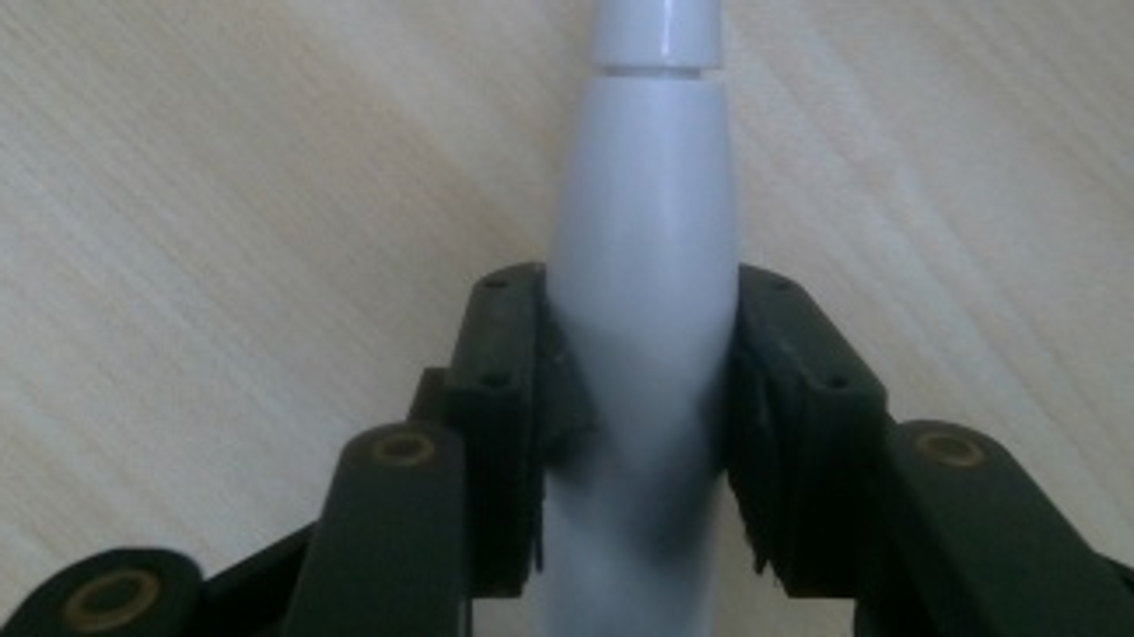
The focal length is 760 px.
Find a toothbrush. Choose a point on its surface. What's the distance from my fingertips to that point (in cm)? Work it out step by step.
Where the fingertips would meet: at (618, 317), depth ≈ 11.2 cm
Toothbrush: at (645, 253), depth ≈ 8.3 cm
Ahead = object depth - fingertip depth = 8.3 - 11.2 = -2.9 cm
Right of the fingertips ≈ 0.1 cm
Down from the fingertips ≈ -0.9 cm
Distance = √(ahead² + right² + down²) = √((-2.9)² + 0.1² + (-0.9)²) = 3.0 cm
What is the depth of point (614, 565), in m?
0.092
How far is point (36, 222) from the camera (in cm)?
12.5
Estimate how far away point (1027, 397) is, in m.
0.130
